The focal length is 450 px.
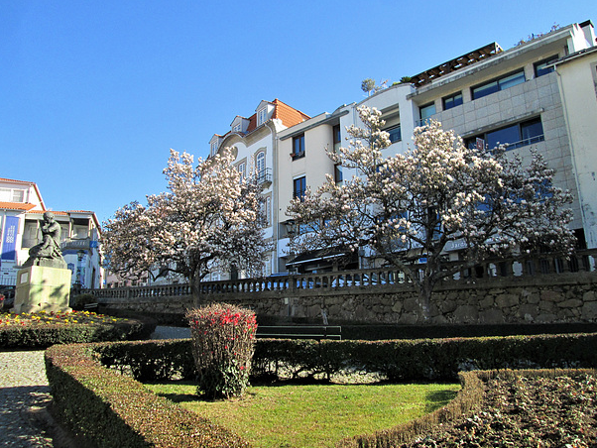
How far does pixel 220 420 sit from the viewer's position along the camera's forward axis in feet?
21.2

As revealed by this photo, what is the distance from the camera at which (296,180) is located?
1266 inches

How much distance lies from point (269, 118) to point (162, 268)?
16.8 metres

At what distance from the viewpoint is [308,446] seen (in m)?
5.14

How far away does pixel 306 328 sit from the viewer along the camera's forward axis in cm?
1250

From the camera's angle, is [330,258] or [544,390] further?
[330,258]

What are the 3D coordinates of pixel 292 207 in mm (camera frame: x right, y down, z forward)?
(-268, -674, 18273)

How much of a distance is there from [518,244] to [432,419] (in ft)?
39.7

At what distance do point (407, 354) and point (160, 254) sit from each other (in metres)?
15.8

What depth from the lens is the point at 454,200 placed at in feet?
48.7

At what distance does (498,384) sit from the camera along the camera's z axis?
7.12 metres

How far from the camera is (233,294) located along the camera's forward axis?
24615 millimetres

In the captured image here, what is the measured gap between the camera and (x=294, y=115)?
3811 centimetres

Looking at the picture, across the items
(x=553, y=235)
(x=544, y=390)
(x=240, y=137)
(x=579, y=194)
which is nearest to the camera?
(x=544, y=390)

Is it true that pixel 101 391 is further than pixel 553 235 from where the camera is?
No

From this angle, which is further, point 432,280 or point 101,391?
point 432,280

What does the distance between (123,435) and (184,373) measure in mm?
5897

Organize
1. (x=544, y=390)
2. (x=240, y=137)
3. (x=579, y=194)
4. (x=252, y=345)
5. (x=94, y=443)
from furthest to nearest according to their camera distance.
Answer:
(x=240, y=137)
(x=579, y=194)
(x=252, y=345)
(x=544, y=390)
(x=94, y=443)

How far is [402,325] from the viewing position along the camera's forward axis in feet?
45.3

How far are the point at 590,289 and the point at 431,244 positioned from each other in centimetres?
518

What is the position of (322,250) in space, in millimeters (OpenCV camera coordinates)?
(1018, 1102, 18771)

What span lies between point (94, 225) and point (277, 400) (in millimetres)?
57181

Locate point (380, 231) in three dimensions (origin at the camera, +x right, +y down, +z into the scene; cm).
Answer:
(293, 26, 1599)
